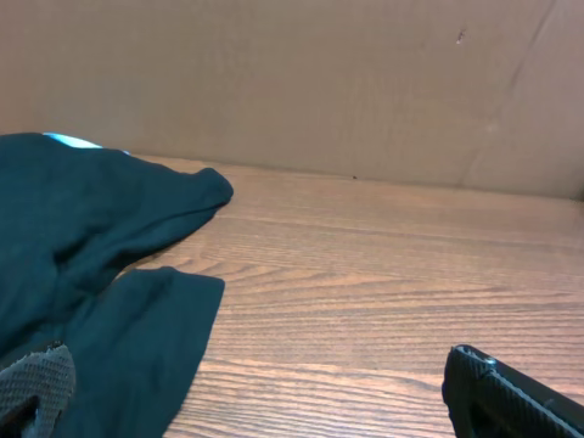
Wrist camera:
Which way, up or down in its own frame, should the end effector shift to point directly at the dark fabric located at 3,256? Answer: Down
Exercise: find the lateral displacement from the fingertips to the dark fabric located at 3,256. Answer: 0.199 m to the left
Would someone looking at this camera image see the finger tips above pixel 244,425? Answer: Yes
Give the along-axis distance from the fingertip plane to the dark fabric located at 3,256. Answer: About 0.190 m
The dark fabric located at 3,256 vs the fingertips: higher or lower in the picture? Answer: Higher
